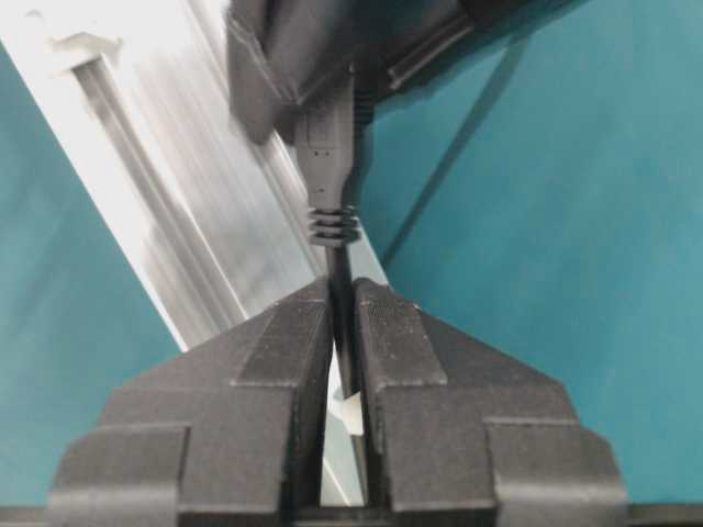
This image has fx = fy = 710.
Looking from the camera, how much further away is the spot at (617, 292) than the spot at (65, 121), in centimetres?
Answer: About 9.0 cm.
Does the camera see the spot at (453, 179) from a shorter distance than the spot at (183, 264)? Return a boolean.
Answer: False
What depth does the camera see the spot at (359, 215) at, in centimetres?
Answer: About 23.4 cm.
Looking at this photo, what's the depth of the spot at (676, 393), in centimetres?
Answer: About 28.7 cm.
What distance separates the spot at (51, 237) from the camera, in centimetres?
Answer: About 20.3 cm.
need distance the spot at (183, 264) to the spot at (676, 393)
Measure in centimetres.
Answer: About 20.5 cm.
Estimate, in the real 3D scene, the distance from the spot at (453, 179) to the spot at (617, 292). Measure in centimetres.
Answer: About 8.3 cm.
